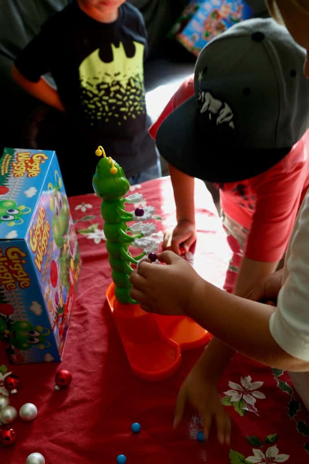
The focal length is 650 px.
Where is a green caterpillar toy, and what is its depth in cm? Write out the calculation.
Location: (117, 223)
Opposite edges: (100, 146), (129, 302)
Apparent span = sqrt((129 - 100)**2 + (302 - 146)**2) = 159 px
Actual span ~ 23.6 cm
Depth = focal length * actual span / apparent span = 650 * 23.6 / 159 = 96.5 cm
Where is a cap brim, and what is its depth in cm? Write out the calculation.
Location: (209, 149)
Opposite edges: (157, 131), (267, 168)
Apparent span = sqrt((267 - 157)**2 + (168 - 131)**2) = 116 px
Actual span ~ 17.1 cm
Depth = focal length * actual span / apparent span = 650 * 17.1 / 116 = 95.8 cm
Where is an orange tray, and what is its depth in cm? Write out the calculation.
Location: (153, 338)
Opposite edges: (108, 305), (181, 353)
Apparent span = sqrt((181 - 108)**2 + (353 - 305)**2) = 87 px
Actual span ~ 13.8 cm
Depth = focal length * actual span / apparent span = 650 * 13.8 / 87 = 103.1 cm
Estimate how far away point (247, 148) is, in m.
0.927
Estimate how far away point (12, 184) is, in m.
0.990
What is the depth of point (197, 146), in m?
0.970
